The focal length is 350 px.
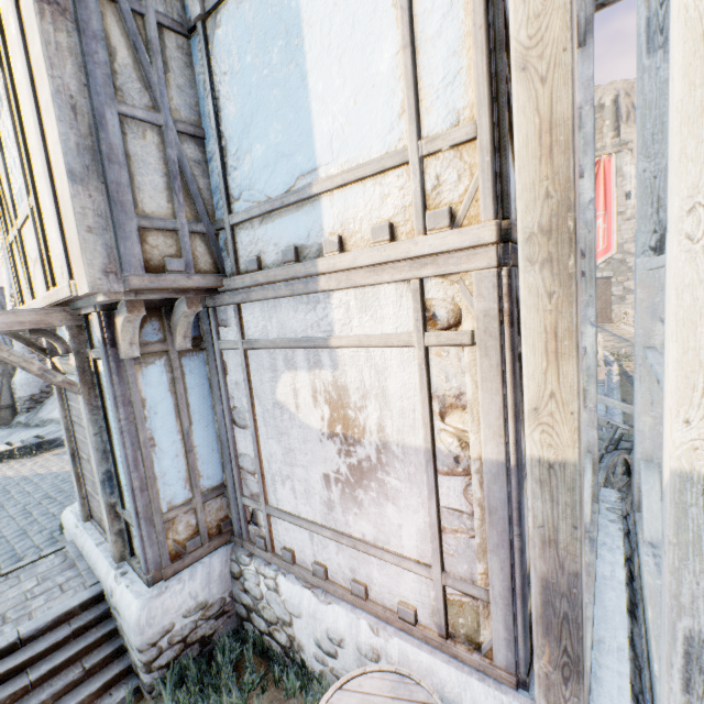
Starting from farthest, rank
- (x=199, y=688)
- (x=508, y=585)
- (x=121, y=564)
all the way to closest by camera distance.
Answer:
(x=121, y=564) > (x=199, y=688) > (x=508, y=585)

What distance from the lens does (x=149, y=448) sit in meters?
3.61

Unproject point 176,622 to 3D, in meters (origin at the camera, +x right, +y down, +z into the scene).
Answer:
(-1.83, 2.81, 3.67)

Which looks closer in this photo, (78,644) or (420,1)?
(420,1)

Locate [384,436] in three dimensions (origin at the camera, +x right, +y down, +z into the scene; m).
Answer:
(0.26, 0.66, 2.77)

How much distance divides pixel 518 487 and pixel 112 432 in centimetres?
394

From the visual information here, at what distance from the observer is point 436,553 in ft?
8.59

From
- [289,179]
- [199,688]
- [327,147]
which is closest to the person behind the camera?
[327,147]

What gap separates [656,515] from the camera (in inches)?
142

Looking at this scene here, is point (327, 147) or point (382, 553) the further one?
point (382, 553)

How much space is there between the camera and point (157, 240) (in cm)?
315

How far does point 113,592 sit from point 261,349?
124 inches

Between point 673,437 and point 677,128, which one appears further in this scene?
point 673,437

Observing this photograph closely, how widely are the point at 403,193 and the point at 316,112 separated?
101 centimetres

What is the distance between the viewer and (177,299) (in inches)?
150

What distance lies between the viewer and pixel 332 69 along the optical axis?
8.25 feet

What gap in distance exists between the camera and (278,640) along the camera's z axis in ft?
12.3

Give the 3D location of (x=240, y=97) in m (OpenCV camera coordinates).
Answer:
(-0.98, -2.23, 3.09)

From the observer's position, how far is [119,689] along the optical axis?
3.53 metres

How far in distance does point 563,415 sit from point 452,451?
82cm

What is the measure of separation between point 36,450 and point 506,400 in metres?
15.0

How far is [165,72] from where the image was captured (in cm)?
318

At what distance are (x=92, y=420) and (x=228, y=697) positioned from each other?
3.08m
